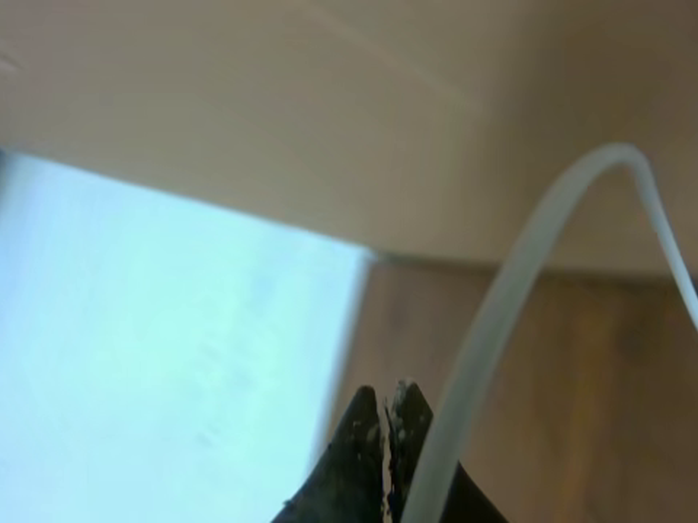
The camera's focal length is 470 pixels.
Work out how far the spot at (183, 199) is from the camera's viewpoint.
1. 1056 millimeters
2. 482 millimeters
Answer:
2
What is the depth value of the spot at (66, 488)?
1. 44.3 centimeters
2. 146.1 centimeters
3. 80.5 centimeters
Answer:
1
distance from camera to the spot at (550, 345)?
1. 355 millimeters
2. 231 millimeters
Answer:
1
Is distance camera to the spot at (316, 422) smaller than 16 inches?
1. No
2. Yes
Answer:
1
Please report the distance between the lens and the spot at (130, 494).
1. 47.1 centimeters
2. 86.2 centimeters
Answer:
1
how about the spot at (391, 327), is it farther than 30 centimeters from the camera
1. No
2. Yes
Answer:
2
